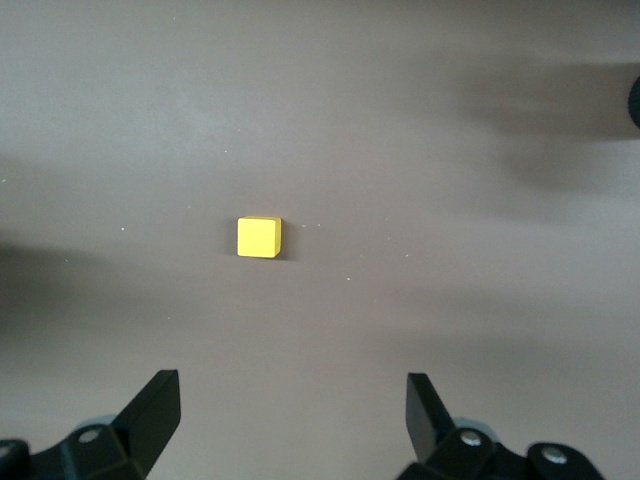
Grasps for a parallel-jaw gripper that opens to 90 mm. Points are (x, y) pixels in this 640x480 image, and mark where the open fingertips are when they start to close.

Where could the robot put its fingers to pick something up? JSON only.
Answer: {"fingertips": [[236, 234], [287, 235]]}

